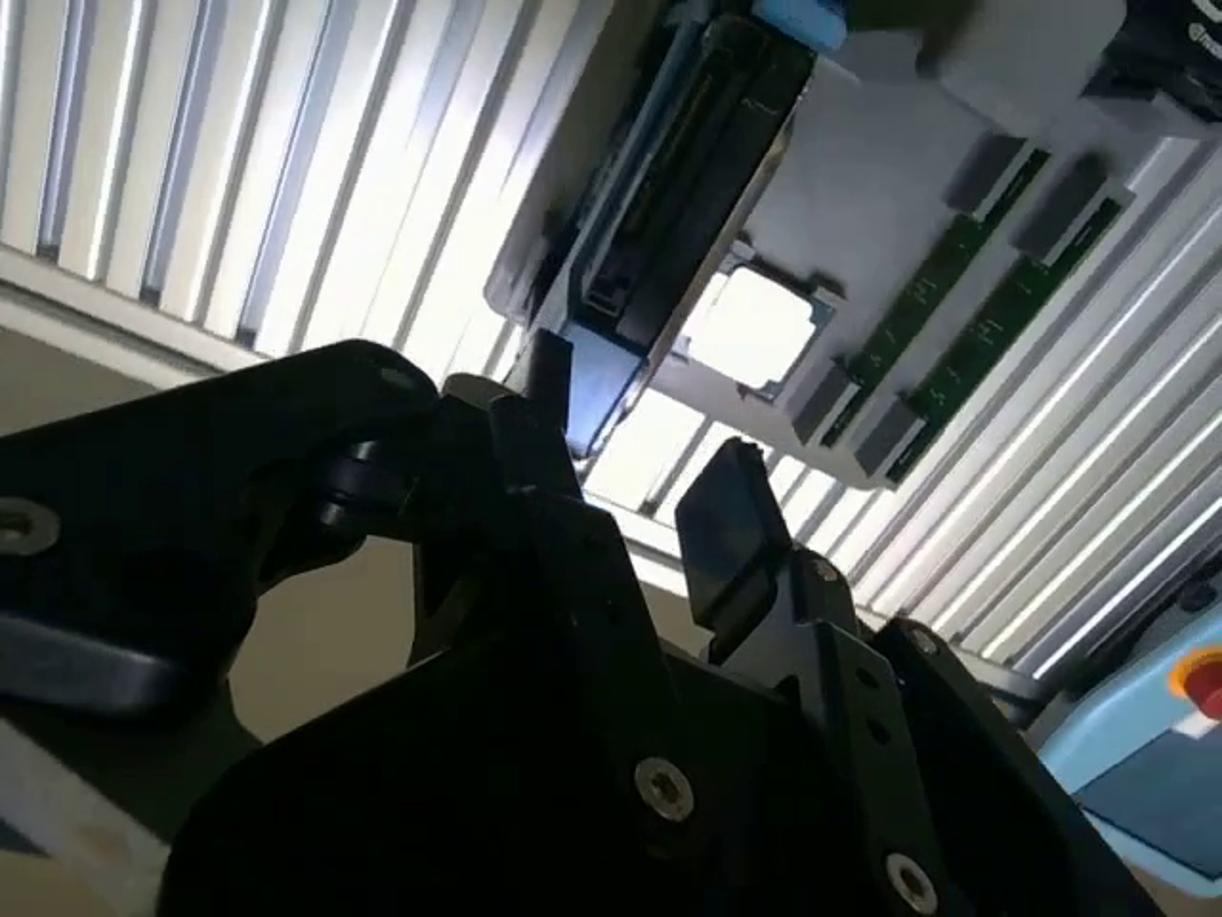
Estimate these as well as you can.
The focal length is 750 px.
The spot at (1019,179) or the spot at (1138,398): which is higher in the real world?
The spot at (1019,179)
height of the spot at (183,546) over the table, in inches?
10 in
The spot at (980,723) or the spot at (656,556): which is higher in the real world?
The spot at (980,723)
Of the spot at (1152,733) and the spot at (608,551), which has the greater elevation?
The spot at (608,551)
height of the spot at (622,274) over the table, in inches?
6 in
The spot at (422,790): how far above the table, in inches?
11 in
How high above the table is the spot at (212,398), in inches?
9 in
